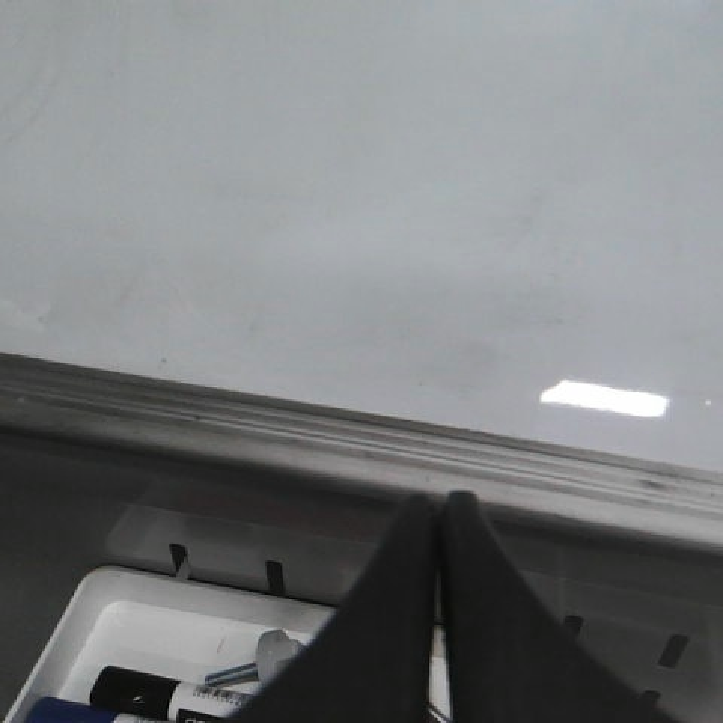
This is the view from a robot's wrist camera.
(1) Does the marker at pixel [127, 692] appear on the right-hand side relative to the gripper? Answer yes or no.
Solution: no
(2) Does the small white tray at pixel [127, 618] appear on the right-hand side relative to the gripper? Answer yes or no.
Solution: no
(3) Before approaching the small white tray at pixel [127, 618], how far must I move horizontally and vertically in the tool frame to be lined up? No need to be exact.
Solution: Shift 13 cm left and 14 cm down.
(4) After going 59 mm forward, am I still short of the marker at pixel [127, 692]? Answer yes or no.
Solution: yes
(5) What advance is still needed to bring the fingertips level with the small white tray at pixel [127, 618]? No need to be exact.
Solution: 15 cm from the fingertips.
